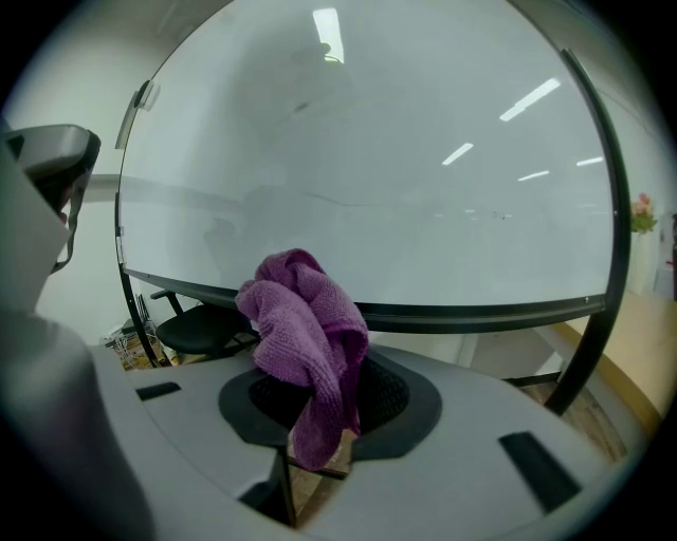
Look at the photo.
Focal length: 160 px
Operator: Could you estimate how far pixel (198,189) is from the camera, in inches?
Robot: 19.4 inches
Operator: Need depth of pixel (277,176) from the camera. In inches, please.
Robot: 15.8 inches
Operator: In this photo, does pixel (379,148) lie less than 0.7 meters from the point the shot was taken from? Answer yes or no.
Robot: yes
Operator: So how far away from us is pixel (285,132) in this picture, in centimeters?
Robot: 37.2 centimeters
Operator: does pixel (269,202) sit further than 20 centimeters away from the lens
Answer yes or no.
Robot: yes
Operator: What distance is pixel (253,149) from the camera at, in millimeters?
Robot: 401 millimeters
